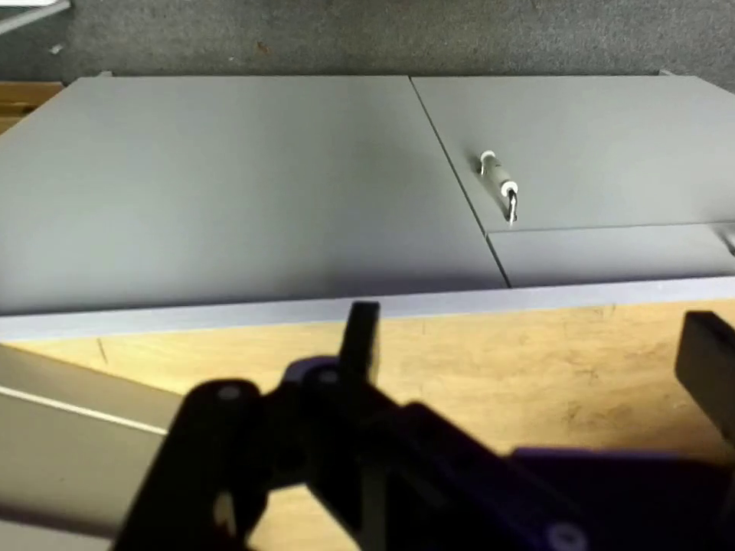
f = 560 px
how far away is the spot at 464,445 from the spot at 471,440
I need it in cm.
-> 0.2 centimetres.
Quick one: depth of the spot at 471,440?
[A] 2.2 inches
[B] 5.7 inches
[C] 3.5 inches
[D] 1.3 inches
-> C
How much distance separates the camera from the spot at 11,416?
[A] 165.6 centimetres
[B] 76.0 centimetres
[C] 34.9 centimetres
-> C
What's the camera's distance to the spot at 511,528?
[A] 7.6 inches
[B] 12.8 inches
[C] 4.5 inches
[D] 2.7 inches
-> D
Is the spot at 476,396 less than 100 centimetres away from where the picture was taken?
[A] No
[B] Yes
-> B
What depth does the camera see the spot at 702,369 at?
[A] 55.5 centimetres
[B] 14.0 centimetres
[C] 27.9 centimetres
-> B
